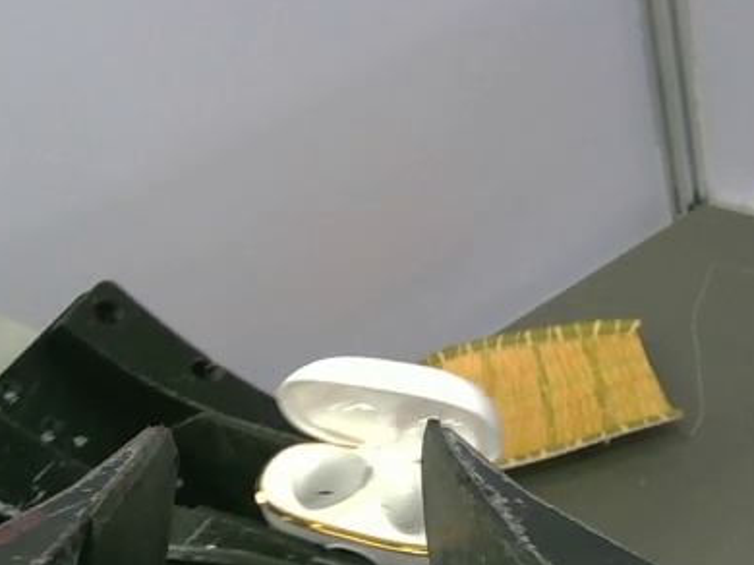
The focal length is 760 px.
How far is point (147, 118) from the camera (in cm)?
60.3
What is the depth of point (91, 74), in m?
0.575
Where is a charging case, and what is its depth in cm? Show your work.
Position in the image: (343, 488)
Endpoints: (337, 548), (411, 365)
Span in the image = sqrt((411 - 337)**2 + (548 - 365)**2) = 197 px
Physical span ~ 4.3 cm
Distance from the camera = focal length * physical span / span in the image = 760 * 4.3 / 197 = 16.6 cm
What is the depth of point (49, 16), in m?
0.549
